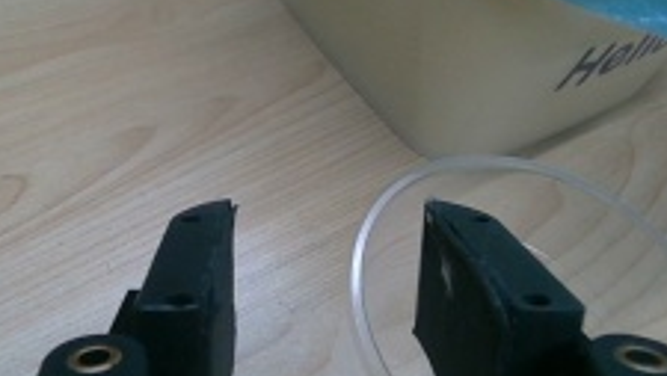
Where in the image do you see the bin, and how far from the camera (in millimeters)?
[606,57], 248 millimeters

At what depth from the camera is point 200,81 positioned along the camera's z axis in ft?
0.856

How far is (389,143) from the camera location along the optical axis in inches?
10.40

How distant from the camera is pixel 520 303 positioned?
0.253 ft

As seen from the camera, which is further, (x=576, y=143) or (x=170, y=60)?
(x=576, y=143)

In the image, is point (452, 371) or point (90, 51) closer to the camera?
point (452, 371)

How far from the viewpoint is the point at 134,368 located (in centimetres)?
6.5

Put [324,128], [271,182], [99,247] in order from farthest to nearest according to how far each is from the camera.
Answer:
1. [324,128]
2. [271,182]
3. [99,247]

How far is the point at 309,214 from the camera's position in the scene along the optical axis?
9.19 inches

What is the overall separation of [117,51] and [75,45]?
0.056 ft

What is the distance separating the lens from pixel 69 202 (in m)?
0.212

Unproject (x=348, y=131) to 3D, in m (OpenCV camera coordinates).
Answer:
(0.005, -0.023, 0.263)

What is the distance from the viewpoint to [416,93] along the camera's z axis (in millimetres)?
249

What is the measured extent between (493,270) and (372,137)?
181mm

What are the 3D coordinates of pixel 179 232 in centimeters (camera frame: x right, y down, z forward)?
(-2.3, 0.7, 9.3)

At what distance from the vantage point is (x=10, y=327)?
18.1cm

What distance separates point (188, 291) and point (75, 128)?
6.98 inches

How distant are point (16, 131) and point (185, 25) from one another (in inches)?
3.54
